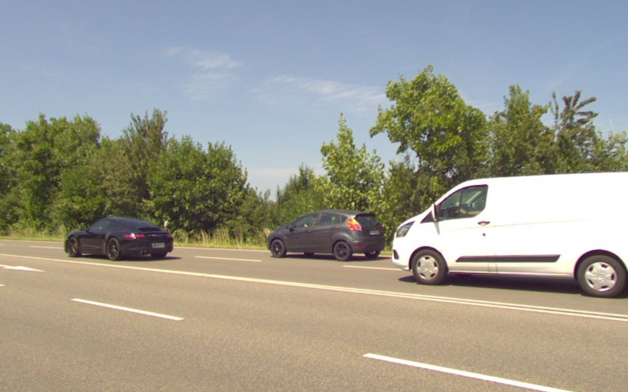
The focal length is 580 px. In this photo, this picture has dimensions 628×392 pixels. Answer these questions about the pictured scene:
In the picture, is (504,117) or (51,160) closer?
(504,117)

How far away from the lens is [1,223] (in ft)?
156

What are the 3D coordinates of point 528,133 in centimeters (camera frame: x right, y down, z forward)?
(772, -217, 2136)

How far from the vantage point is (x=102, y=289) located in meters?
11.3

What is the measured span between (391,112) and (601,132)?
7.58m

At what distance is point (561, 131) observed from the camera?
66.6 feet

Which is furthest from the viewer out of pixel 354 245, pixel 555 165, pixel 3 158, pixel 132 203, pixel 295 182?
pixel 3 158

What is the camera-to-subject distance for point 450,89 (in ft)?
77.1

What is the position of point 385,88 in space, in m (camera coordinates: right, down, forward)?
(2.91, -4.28, 24.15)

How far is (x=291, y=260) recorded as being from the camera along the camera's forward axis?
18.5m

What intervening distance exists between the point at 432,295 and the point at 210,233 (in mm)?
23432

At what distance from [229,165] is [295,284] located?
22.8 meters

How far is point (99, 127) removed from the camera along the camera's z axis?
4534 centimetres

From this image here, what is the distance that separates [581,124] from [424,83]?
19.5 ft

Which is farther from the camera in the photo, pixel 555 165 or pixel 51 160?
pixel 51 160

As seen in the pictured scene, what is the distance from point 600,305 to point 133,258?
1196 cm

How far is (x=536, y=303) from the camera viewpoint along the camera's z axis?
9111 mm

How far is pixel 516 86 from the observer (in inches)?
942

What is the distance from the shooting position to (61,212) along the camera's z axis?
3830cm

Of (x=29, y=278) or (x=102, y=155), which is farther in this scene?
(x=102, y=155)

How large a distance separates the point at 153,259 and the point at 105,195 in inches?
943

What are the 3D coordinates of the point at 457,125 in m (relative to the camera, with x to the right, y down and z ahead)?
(5.40, -2.59, 22.37)

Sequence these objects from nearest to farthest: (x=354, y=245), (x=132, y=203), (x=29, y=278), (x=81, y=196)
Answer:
(x=29, y=278) → (x=354, y=245) → (x=132, y=203) → (x=81, y=196)
